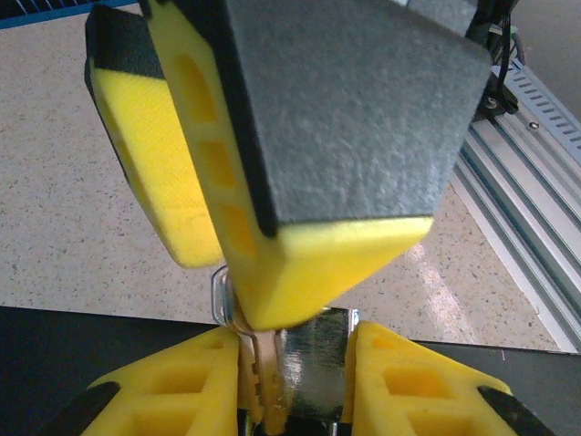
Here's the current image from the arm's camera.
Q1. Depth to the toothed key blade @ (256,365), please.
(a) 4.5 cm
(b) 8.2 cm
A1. b

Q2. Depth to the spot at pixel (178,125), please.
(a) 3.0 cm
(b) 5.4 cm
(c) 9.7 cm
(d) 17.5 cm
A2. c

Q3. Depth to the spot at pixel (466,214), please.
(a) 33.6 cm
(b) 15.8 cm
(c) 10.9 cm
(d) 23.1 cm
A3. a

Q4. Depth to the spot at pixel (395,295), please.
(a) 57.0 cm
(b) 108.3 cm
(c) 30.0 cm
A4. c

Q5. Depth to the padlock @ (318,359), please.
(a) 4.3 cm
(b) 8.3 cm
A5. b

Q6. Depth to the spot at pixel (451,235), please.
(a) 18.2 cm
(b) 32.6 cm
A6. b

